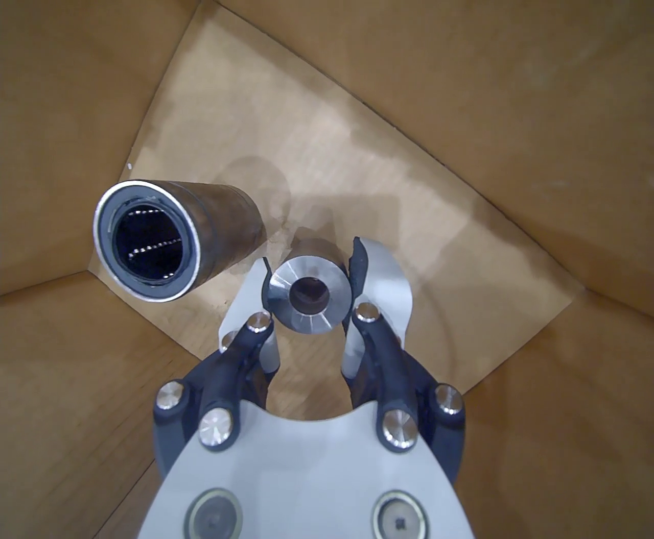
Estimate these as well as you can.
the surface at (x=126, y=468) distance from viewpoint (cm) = 11.6
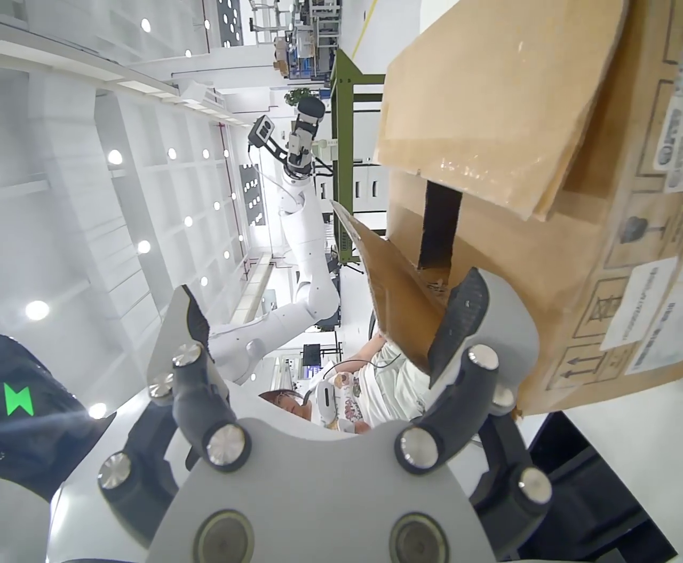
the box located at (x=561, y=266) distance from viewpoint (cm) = 10.8
